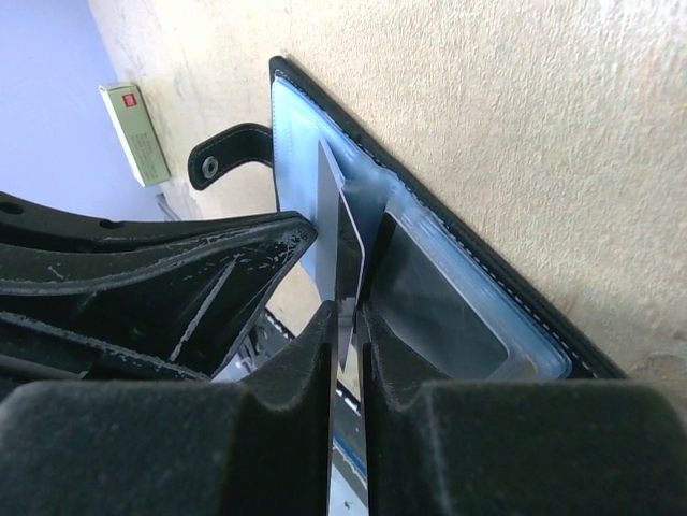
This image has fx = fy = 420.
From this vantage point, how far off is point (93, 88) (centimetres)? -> 59.1
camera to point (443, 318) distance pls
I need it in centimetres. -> 12.4
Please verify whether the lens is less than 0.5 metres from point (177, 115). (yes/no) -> yes
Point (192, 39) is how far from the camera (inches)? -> 9.6
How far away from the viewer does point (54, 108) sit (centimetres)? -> 57.5
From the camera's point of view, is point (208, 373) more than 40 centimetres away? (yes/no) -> no
